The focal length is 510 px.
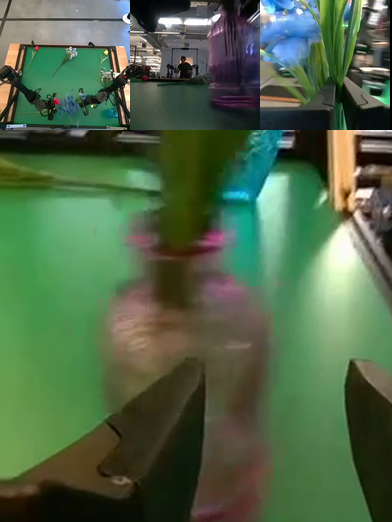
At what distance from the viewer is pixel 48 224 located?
42.8 cm

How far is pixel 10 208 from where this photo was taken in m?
0.445

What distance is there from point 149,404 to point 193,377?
0.048 ft

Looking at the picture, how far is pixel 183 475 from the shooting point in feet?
0.284

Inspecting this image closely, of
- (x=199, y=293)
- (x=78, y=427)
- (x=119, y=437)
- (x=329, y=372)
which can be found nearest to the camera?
(x=119, y=437)

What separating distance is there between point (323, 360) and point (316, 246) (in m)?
0.142

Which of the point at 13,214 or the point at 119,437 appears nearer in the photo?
the point at 119,437

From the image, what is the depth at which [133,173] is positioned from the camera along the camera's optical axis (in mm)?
516

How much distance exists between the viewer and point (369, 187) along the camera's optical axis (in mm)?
578

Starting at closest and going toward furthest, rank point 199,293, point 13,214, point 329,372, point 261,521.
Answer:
point 199,293
point 261,521
point 329,372
point 13,214

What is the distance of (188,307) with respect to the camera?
14.2 cm

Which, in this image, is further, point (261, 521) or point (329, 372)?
point (329, 372)

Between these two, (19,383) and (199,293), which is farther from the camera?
(19,383)

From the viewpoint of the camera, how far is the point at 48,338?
1.035 ft

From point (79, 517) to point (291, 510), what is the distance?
0.205 metres

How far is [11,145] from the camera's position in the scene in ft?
1.753

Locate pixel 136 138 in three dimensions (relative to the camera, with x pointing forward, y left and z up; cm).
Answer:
(55.3, 6.4, 20.5)

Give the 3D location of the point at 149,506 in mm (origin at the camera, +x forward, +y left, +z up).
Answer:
(66, 6, -23)

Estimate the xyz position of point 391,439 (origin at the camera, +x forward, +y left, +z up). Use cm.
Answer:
(7.9, -3.1, -1.8)

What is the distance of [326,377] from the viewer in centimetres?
29.7

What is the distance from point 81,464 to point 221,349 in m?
0.084

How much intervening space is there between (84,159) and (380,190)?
33.7 centimetres

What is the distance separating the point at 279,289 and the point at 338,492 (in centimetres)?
16.5
